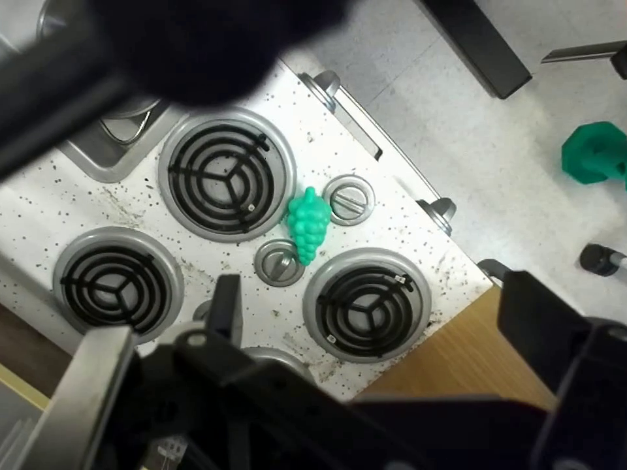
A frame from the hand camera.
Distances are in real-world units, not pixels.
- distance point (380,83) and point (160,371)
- Around 39.3 in.
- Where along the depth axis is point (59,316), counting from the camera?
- The camera is 19.8 in from point (59,316).
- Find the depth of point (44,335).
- Its depth is about 20.1 in.
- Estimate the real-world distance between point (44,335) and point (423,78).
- ~33.8 in
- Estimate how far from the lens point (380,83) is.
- The depth is 40.4 in.
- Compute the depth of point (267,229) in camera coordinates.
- 18.7 in, roughly.
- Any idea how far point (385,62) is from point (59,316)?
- I get 31.6 in.
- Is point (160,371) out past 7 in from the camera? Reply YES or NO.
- NO
